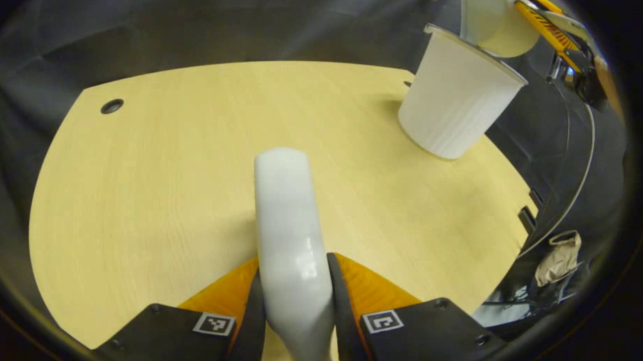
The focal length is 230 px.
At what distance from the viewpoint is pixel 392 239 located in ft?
1.030

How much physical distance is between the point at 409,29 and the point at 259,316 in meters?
0.962

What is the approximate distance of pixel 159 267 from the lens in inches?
7.67

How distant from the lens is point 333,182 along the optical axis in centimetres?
35.3

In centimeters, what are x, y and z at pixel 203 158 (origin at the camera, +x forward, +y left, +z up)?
(31.1, 18.5, 3.7)

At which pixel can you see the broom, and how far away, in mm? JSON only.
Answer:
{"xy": [290, 232], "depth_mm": 126}

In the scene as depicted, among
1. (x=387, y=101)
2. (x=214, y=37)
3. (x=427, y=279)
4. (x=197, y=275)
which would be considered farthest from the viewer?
(x=387, y=101)

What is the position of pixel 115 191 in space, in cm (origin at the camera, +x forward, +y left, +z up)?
(22.3, 30.3, -3.1)

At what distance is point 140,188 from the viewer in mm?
244

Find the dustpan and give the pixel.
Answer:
(488, 12)

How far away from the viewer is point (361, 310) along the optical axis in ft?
0.283

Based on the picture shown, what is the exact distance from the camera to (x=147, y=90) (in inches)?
14.46

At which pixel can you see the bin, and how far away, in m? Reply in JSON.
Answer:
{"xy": [455, 99], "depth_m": 0.356}

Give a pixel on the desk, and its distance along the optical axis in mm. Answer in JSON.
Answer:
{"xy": [150, 183], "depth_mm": 255}

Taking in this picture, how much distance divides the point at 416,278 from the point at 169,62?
762 millimetres

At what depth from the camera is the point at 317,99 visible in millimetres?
494

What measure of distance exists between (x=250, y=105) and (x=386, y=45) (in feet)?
1.979

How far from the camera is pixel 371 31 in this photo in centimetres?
57.5

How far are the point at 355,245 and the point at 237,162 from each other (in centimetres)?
22.6

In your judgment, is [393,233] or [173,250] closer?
[173,250]

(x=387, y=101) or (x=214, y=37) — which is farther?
(x=387, y=101)
